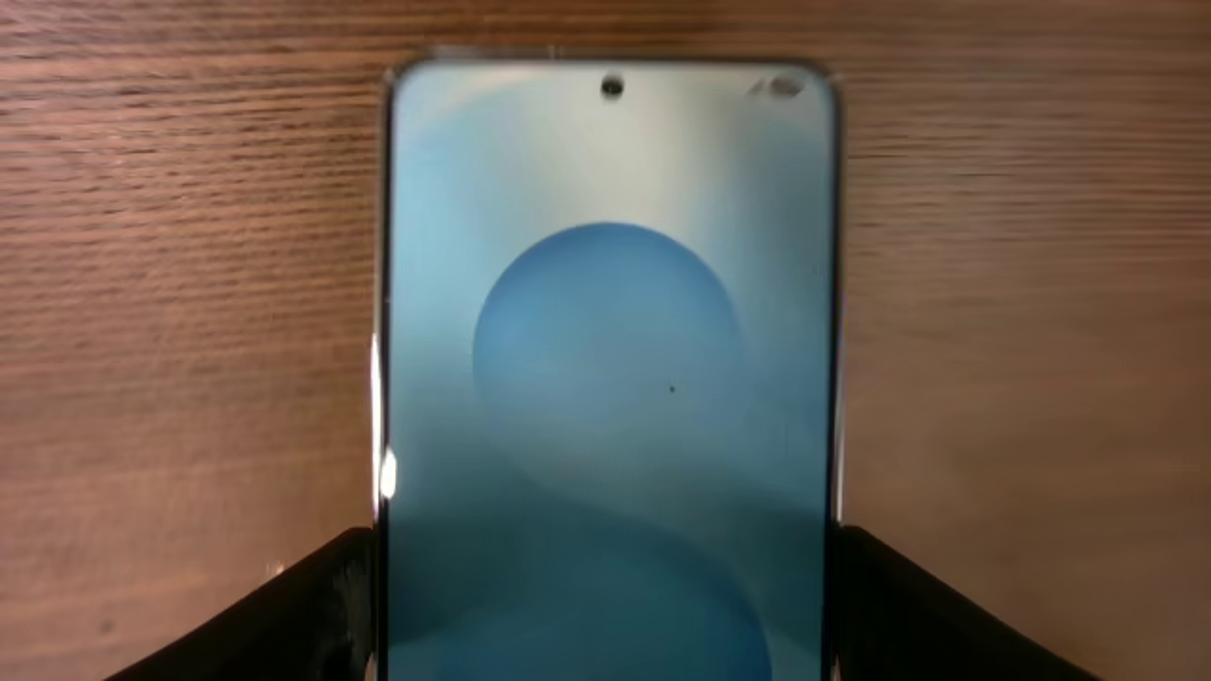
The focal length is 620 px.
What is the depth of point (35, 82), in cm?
9.0
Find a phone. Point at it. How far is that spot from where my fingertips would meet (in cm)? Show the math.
Where the fingertips would meet: at (600, 560), depth ≈ 9.5 cm
Phone: at (608, 324), depth ≈ 8.8 cm
Forward = object depth - fingertip depth = 8.8 - 9.5 = -0.7 cm
Right of the fingertips ≈ 0.1 cm
Down from the fingertips ≈ -3.6 cm
Straight-line distance = √(forward² + right² + down²) = √((-0.7)² + 0.1² + (-3.6)²) = 3.7 cm
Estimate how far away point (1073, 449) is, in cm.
16.0
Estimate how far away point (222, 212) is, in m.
0.10
